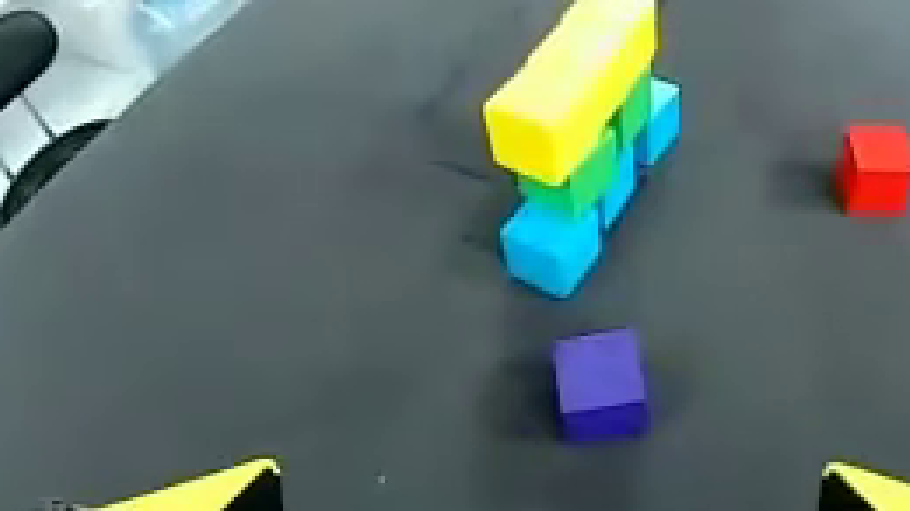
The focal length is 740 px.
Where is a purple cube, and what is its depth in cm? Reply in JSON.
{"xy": [596, 365], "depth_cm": 26.0}
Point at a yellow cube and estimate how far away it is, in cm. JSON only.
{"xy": [551, 117], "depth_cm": 26.0}
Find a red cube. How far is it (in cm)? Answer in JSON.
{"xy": [876, 152], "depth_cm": 31.3}
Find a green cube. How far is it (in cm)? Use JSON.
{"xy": [572, 197], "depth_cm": 29.0}
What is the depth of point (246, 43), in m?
0.48
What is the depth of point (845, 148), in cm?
32.9
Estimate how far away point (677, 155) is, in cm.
36.5
